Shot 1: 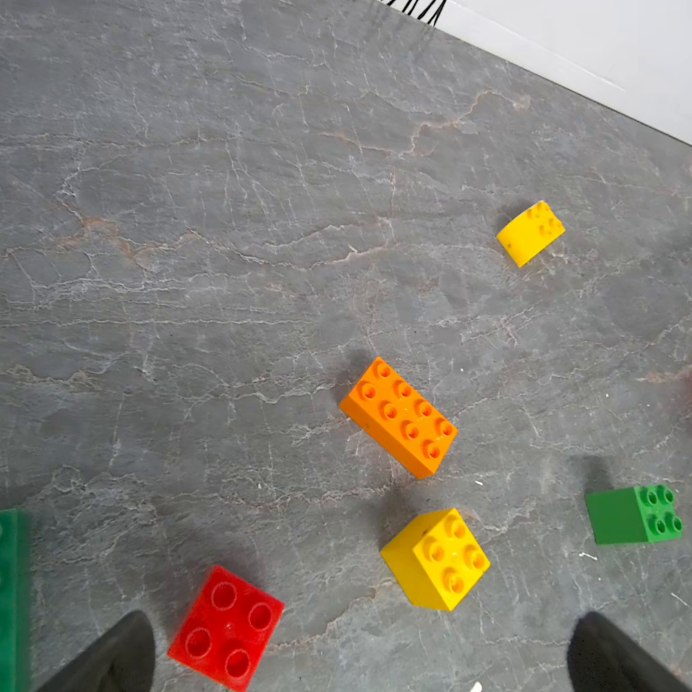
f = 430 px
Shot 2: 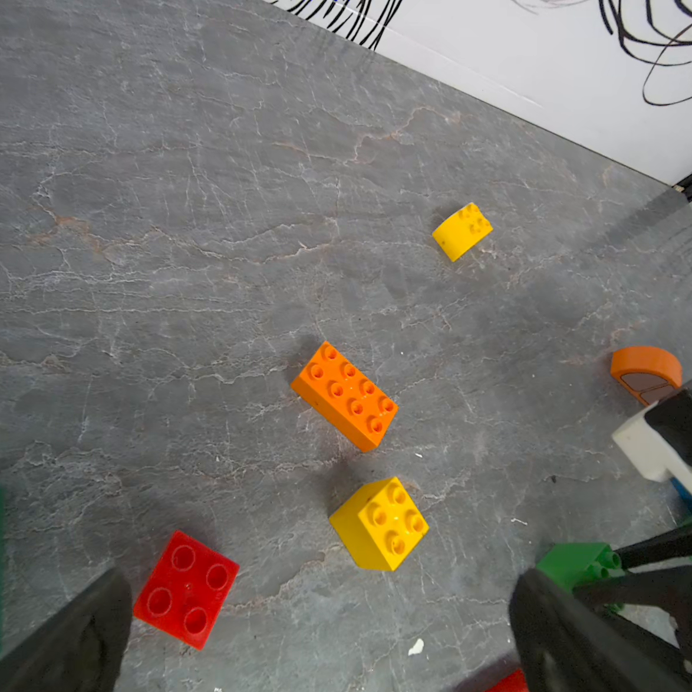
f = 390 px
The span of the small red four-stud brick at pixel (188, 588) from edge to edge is 0.03 metres.
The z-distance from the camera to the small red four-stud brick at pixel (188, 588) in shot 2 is 0.16 metres.
